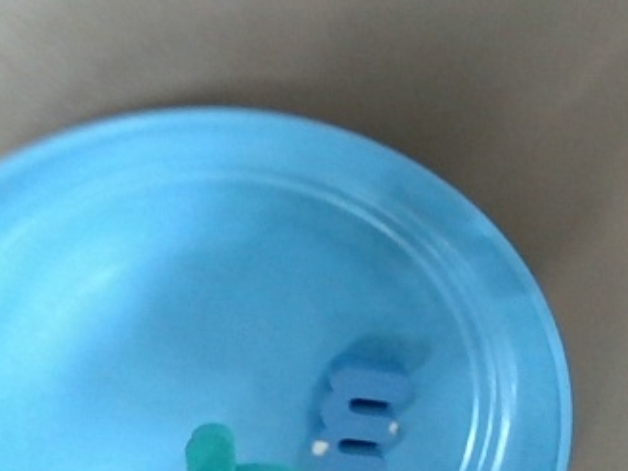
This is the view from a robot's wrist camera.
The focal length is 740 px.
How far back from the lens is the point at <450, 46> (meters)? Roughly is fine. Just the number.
0.20
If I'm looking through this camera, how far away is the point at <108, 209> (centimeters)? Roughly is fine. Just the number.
19
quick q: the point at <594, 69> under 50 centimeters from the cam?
Yep.
